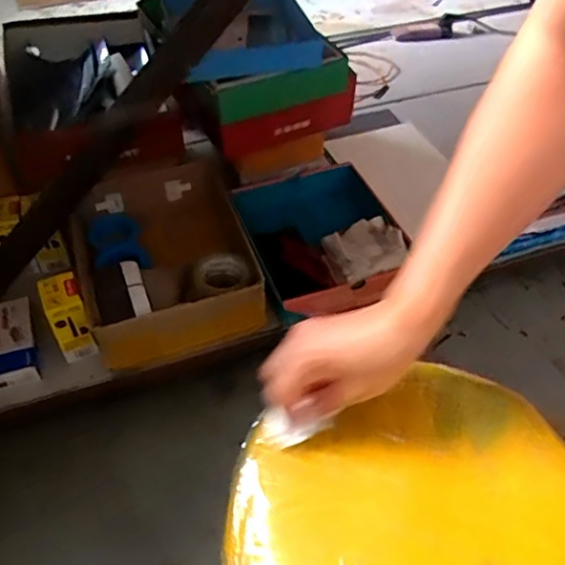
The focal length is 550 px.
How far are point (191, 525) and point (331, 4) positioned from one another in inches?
75.78

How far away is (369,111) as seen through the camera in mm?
1404

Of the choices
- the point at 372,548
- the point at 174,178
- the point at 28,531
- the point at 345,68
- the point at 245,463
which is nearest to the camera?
the point at 372,548

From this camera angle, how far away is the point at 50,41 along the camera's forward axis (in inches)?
45.80

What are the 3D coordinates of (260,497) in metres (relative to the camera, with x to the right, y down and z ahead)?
(-0.017, 0.160, 0.410)

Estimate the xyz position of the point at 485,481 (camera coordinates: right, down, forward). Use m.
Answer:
(0.157, 0.154, 0.427)

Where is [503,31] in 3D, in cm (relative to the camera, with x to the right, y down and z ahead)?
(63.9, -72.8, 159.2)

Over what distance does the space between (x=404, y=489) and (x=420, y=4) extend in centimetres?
196.3

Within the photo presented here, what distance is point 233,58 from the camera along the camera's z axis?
89.3 cm

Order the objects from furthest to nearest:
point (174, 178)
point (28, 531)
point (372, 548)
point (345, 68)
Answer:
point (174, 178) > point (345, 68) > point (28, 531) > point (372, 548)

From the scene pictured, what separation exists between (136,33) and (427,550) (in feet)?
4.059

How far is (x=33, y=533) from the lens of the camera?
2.532 feet

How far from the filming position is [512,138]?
1.205 feet

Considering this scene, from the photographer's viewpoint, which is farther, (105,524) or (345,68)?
(345,68)

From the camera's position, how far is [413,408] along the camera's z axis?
1.519ft

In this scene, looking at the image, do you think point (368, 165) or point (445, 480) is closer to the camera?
point (445, 480)

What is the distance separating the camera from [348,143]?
52.73 inches

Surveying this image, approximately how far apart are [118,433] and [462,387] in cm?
58.1

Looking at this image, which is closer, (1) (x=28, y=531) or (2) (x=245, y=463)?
(2) (x=245, y=463)

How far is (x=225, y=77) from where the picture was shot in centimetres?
88.3

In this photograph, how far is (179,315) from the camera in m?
0.832

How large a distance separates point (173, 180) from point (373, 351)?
779mm

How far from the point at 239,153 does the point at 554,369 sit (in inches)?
27.96
